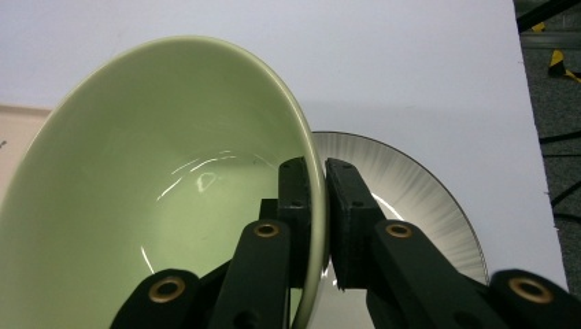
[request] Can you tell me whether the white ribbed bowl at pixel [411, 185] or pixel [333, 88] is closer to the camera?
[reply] white ribbed bowl at pixel [411, 185]
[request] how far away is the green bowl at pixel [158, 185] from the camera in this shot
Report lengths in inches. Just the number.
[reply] 7.0
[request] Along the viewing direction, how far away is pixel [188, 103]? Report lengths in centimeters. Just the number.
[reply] 15.9
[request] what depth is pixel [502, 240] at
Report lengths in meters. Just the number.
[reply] 0.184
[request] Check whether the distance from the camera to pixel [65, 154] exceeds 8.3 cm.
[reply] Yes
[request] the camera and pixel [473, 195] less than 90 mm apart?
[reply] No
